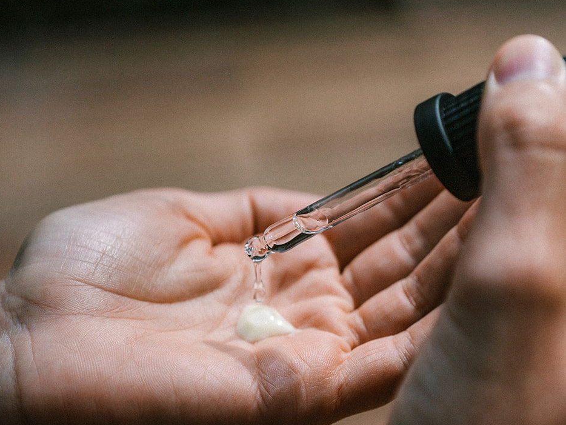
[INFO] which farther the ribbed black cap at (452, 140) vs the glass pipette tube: the glass pipette tube
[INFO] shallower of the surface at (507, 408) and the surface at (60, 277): the surface at (507, 408)
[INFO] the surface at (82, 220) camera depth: 284 millimetres
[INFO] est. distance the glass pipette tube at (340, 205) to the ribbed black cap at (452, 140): 49 millimetres
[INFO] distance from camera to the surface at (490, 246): 198 millimetres
